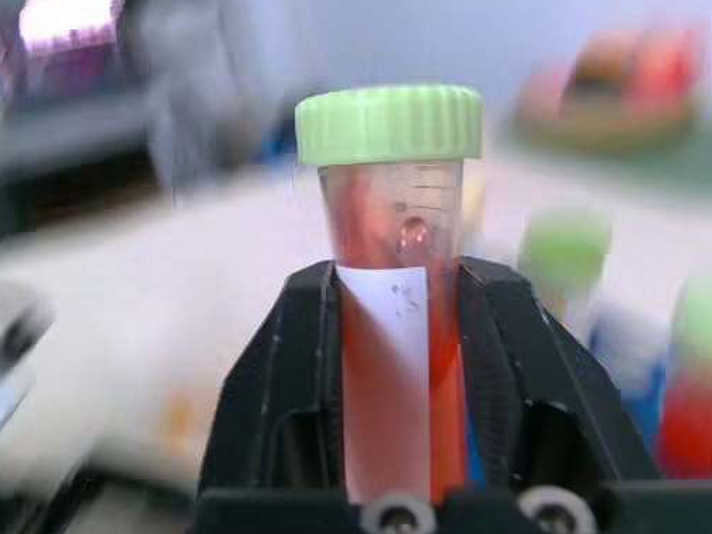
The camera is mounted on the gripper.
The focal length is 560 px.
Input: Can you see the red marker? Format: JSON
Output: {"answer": false}
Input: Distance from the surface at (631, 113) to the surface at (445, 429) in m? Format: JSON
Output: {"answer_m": 0.583}
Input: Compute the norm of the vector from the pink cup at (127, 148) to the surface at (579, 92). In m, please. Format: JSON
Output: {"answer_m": null}
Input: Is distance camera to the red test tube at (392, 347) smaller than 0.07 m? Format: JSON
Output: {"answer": false}
